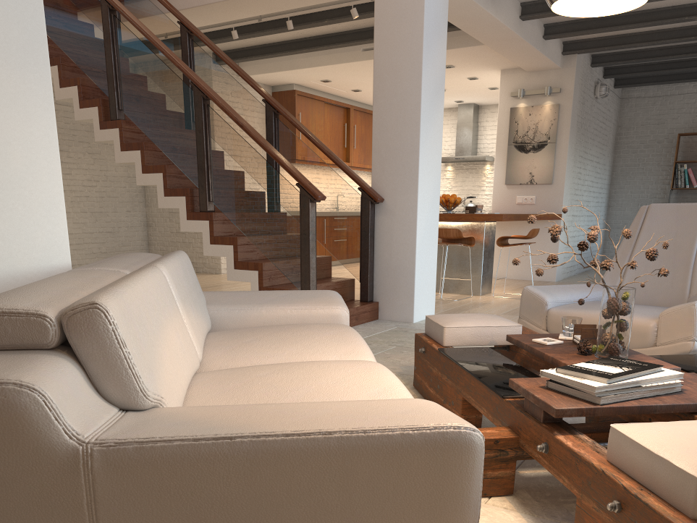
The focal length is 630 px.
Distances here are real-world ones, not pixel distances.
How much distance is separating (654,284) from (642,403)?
218 centimetres

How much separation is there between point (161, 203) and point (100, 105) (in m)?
1.06

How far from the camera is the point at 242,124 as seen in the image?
5.06m

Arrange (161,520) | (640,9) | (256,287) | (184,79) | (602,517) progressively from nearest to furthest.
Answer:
(161,520)
(602,517)
(256,287)
(184,79)
(640,9)

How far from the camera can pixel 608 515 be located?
149cm

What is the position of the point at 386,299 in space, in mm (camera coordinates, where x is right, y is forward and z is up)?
(340, 5625, -333)

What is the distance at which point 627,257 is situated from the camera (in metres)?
3.97

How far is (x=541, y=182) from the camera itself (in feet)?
29.6

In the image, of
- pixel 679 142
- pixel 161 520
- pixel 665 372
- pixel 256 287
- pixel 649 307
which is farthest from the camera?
pixel 679 142

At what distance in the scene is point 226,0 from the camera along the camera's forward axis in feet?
21.6

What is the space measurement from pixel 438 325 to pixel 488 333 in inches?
9.6

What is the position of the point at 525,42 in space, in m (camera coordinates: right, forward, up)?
(1.94, 7.55, 2.36)

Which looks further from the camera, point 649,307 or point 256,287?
point 256,287

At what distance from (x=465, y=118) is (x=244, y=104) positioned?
22.1 feet

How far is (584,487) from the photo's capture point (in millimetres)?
1604

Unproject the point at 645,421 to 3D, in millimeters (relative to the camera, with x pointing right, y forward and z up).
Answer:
(1013, 2087, -537)

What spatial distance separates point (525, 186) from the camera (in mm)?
9144

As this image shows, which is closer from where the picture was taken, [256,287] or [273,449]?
[273,449]

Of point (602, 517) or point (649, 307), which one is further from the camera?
point (649, 307)

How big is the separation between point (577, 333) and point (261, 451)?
1982 mm

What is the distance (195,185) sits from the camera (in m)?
5.80

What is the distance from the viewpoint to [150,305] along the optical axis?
5.78ft

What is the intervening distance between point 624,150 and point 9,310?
38.7 feet
